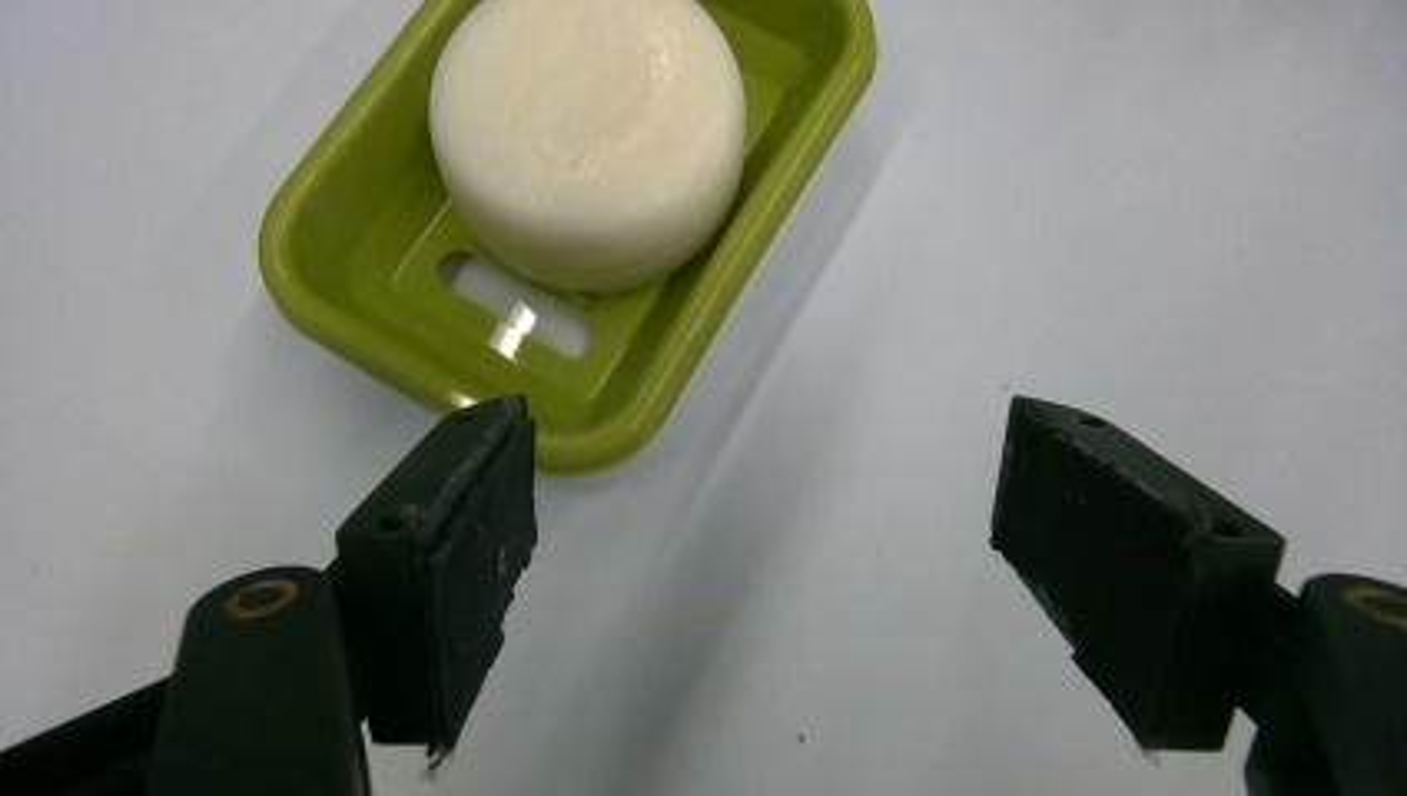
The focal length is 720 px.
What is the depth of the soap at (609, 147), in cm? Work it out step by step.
Actual size ≈ 6.4 cm
Endpoints: (433, 147), (748, 147)
Size in pixels = 748 - 433 = 315 px
Depth = focal length * actual size / size in pixels = 720 * 6.4 / 315 = 14.6 cm
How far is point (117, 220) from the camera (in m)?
0.189
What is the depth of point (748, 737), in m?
0.165
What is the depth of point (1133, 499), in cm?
7.4
